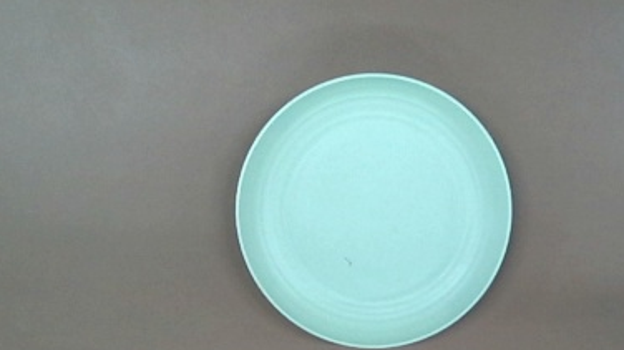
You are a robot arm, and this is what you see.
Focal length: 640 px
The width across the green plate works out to 22.7 centimetres.
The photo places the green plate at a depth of 54.6 centimetres.
